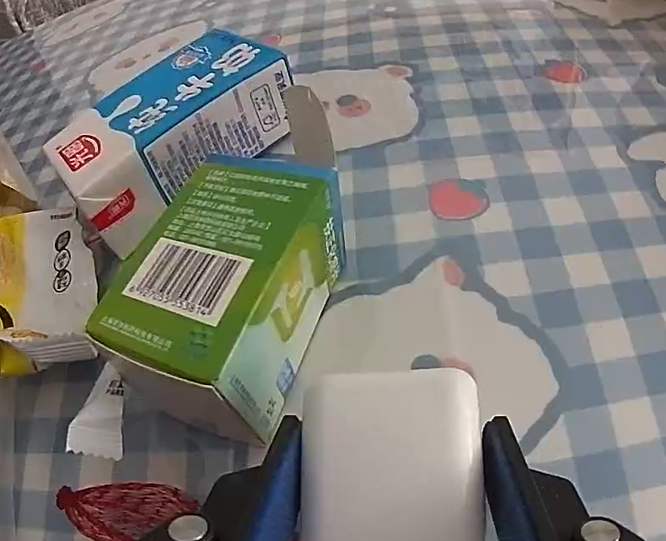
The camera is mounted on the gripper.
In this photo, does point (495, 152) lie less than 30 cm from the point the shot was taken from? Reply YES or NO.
YES

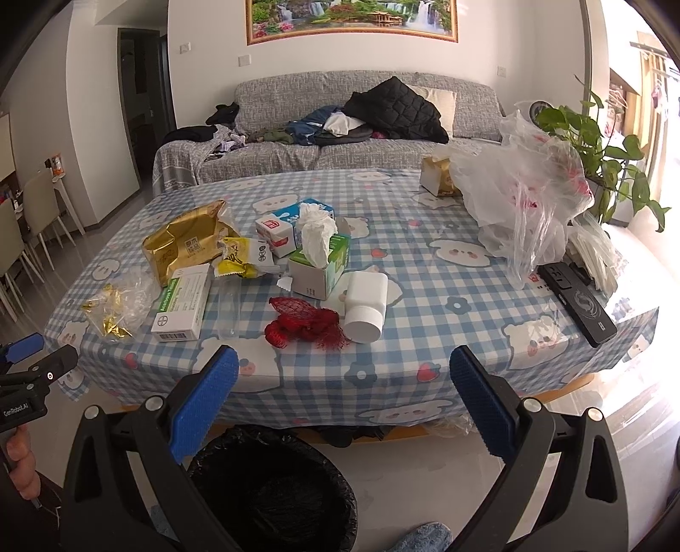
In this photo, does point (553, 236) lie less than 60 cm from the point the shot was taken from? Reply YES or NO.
YES

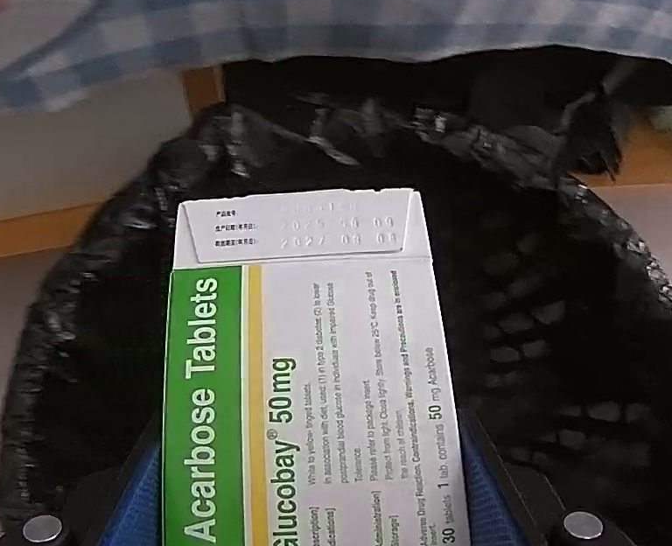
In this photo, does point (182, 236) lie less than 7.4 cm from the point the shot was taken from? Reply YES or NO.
NO

